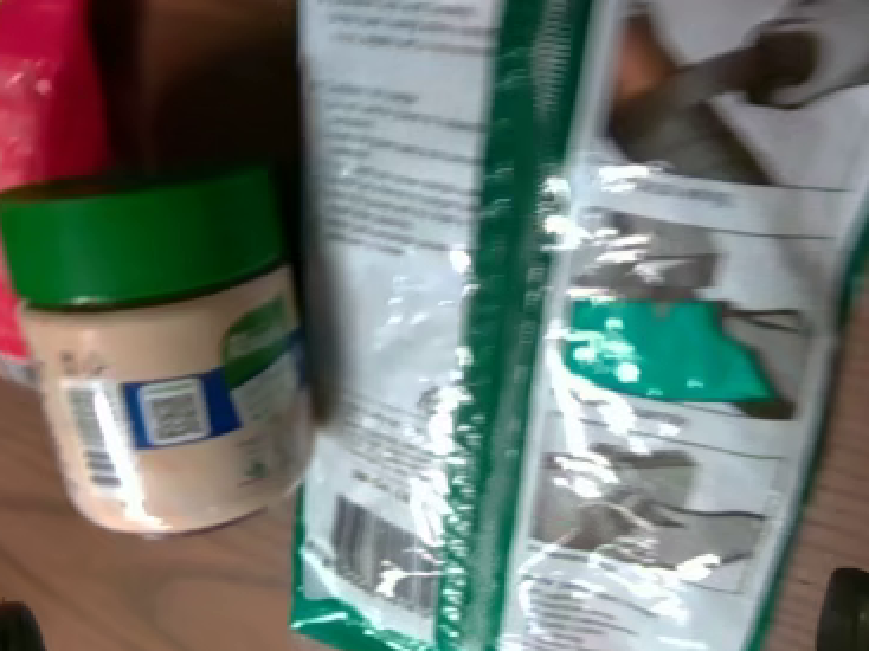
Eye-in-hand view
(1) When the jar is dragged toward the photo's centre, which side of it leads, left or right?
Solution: right
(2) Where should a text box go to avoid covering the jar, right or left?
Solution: right
